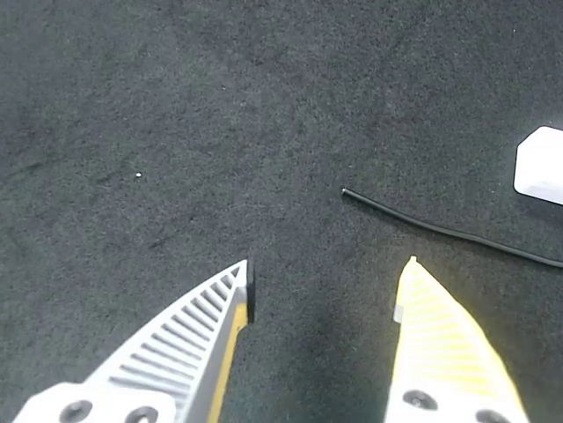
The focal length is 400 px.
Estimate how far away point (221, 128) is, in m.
0.199
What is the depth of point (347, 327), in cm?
17.2
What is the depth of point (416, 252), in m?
0.185
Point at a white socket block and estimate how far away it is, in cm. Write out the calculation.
Position in the image: (538, 175)
Edge pixels: (538, 129), (538, 197)
Size in the image = 197 - 129 = 68 px
True size: about 3.3 cm
Depth = focal length * true size / size in the image = 400 * 3.3 / 68 = 19.4 cm
